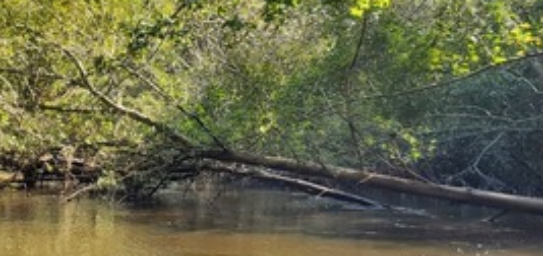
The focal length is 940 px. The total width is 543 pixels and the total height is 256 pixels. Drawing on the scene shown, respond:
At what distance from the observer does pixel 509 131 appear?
859 inches

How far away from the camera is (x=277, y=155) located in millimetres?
19382

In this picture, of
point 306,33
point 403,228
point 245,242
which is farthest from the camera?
point 306,33

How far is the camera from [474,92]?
21.9 m

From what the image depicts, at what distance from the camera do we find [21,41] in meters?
15.2

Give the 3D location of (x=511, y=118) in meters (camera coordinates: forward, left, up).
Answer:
(21.22, -5.15, 0.19)

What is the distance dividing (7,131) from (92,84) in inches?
95.3

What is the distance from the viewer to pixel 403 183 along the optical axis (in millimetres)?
18221

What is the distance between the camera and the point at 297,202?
24899 mm

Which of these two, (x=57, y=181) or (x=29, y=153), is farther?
(x=57, y=181)

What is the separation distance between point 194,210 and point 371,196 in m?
6.51

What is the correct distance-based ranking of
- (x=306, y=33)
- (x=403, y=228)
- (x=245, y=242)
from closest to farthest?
1. (x=245, y=242)
2. (x=403, y=228)
3. (x=306, y=33)

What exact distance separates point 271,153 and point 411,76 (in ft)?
13.8

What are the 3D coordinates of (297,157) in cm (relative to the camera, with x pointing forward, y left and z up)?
(1959, -53, -61)

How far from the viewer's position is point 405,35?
2040cm

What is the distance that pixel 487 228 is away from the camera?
2029cm

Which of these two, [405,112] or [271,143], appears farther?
[405,112]

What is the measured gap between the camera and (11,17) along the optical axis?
45.5ft

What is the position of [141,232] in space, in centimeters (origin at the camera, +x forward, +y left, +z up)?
(1719, 240, -194)

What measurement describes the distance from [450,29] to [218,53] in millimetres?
5467

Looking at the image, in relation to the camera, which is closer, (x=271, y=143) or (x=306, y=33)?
(x=271, y=143)

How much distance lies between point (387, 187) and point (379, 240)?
128 centimetres

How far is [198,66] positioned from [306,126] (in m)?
3.95
